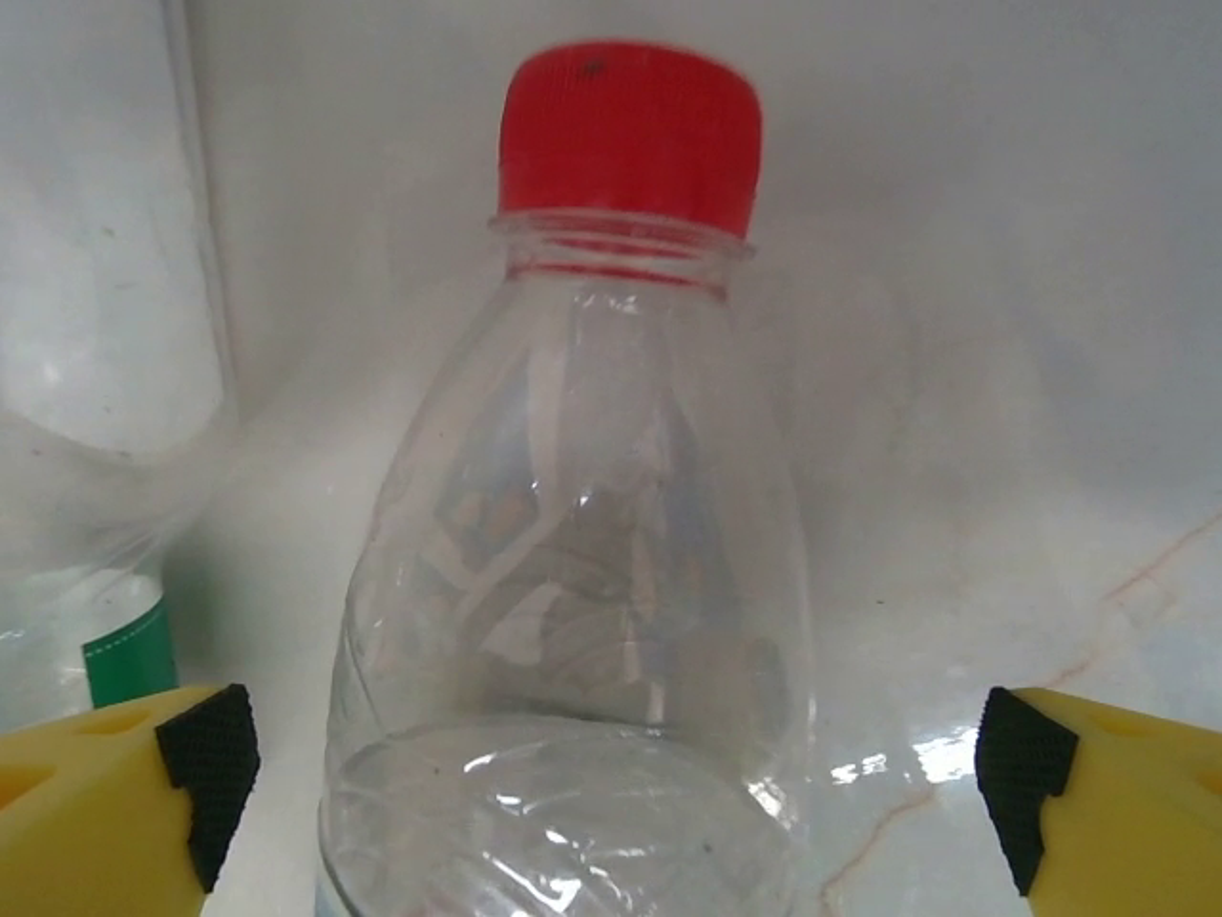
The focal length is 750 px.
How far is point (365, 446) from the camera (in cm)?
13.4
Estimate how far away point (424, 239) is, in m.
0.13
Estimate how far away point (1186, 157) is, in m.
0.11
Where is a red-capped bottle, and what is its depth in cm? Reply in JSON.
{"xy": [573, 574], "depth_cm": 12.1}
